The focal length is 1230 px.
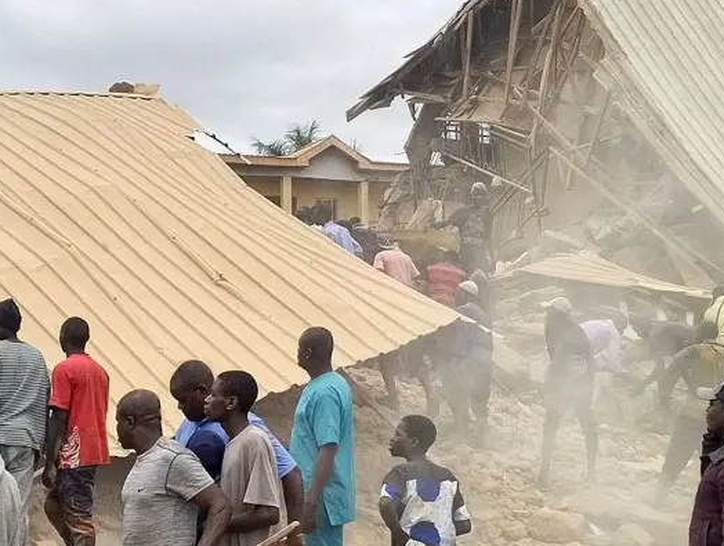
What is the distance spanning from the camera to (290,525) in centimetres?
437

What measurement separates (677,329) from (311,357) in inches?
346

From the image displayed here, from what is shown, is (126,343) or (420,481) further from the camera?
(126,343)

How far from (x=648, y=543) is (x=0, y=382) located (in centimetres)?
573

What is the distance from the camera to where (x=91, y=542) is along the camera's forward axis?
24.3 feet

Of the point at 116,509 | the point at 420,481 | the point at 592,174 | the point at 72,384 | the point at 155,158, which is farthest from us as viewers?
the point at 592,174

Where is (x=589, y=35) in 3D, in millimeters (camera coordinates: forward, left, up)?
(18704, -3264, 3428)

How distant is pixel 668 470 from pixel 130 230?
5202 millimetres

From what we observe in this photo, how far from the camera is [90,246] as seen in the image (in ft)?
33.5

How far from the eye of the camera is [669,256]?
16.9 m

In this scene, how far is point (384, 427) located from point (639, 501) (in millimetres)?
2466

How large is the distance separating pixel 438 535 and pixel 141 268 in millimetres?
5217

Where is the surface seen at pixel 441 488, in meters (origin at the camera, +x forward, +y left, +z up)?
(5.75, -0.37, -1.01)

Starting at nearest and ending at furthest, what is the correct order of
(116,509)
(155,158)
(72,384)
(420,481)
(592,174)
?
(420,481) < (72,384) < (116,509) < (155,158) < (592,174)

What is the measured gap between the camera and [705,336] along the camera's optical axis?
12095 mm

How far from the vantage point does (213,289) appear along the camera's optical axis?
34.0ft

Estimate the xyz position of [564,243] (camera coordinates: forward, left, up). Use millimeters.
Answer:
(18173, -2876, 394)

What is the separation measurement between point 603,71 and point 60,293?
10.6 metres

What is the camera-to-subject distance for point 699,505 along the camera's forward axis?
6.03 meters

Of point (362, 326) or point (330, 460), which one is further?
point (362, 326)

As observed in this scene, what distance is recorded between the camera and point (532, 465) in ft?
39.5

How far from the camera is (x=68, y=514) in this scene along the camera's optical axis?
7.36 m

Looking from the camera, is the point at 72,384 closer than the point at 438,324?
Yes
